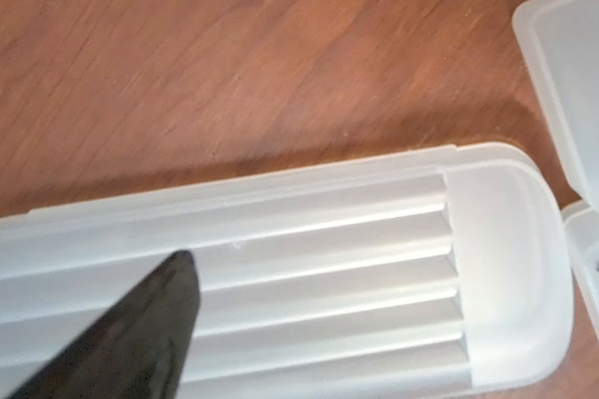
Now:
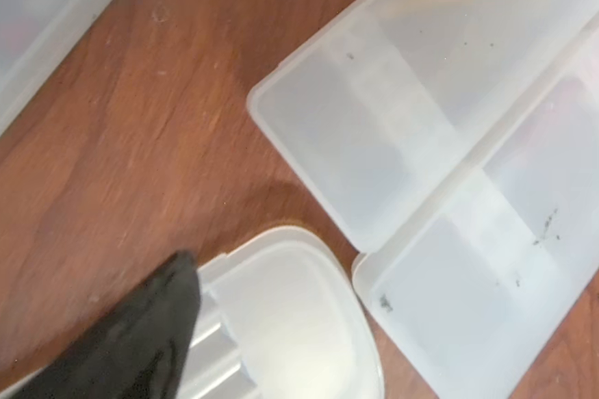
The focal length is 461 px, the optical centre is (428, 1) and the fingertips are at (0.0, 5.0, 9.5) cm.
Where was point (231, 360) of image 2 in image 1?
[443, 241]
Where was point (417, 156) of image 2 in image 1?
out of view
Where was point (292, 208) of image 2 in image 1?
[521, 131]
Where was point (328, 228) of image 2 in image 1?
[551, 166]
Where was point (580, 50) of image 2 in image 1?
out of view
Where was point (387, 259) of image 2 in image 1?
out of view
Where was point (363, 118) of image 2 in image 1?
out of view
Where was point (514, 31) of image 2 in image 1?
out of view
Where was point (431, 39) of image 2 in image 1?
out of view
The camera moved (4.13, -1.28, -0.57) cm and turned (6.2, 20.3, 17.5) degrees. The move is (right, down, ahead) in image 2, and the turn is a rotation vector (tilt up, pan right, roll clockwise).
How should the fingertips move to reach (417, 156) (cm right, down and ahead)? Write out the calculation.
Same point in image 1: out of view, so can't triangulate
Depth by eye: about 17.0 cm
Right of the camera: about -0.4 cm
Down from the camera: about 5.3 cm
Offset = (right, down, depth) - fingertips = (-0.4, 5.3, 17.0) - (0.0, 5.0, 9.5) = (-0.4, 0.3, 7.5) cm
Would the fingertips close on that exact spot? no
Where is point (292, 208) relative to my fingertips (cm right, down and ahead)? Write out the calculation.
Same point in image 1: (521, 131)
Lens distortion: small
Without the rotation = (521, 131) rotated by (-6.2, -20.3, -17.5) degrees = (402, 173)
Shift in x = 402 - 292 = 110 px
Pixels from centre = 402 - 428 = -26 px
Depth = (focal length * move right - pixels from centre * move ahead) / shift = (461 * 4.13 - (-26) * (-0.57)) / 110 = (1903.93 - 14.82) / 110 = 1889.11 / 110 = 17.2 cm
Right of the camera: about -5.1 cm
Down from the camera: about 7.2 cm
Offset = (right, down, depth) - fingertips = (-5.1, 7.2, 17.2) - (0.0, 5.0, 9.5) = (-5.1, 2.2, 7.7) cm
Would the fingertips close on that exact spot? no
